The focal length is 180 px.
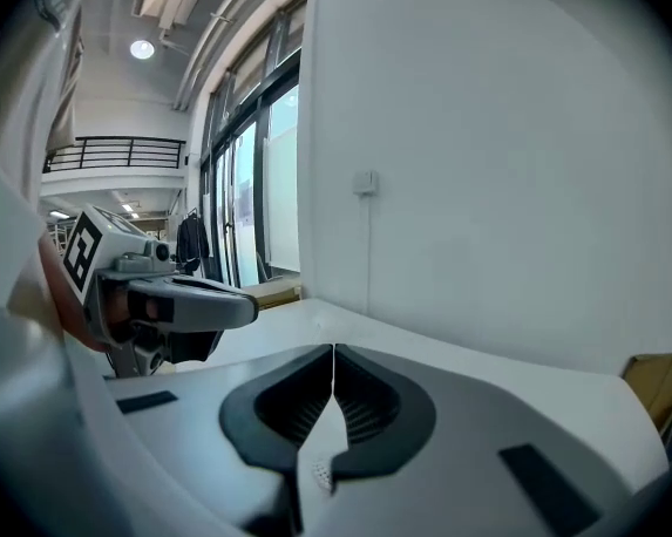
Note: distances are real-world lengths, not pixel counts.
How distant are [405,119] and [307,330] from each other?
0.787 meters

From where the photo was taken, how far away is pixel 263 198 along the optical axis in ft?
5.225

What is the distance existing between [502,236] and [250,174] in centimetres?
212.1

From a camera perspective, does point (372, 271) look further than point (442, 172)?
Yes

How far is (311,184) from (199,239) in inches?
111.68

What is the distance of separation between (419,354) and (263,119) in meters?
2.208

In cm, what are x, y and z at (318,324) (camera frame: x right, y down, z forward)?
(-5.3, 16.6, 51.5)

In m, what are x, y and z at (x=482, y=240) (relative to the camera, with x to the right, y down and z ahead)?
(0.415, -0.074, 0.411)

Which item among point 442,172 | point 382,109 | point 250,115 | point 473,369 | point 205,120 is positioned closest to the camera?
point 473,369

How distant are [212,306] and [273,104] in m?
2.166

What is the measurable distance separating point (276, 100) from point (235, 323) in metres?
2.171

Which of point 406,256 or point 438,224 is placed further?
point 406,256

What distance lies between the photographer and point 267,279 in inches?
69.58

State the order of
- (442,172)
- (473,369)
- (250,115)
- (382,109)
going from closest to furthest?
(473,369), (442,172), (382,109), (250,115)

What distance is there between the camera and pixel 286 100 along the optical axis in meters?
1.234

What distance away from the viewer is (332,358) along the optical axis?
0.102 m

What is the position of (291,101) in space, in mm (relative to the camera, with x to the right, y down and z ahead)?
(-416, -1511, 1206)

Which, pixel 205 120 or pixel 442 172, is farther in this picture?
pixel 205 120

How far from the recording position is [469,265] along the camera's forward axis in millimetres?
446

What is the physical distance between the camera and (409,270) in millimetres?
568

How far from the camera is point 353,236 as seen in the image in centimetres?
68.0

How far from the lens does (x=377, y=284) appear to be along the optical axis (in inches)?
25.81

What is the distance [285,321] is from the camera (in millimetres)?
624
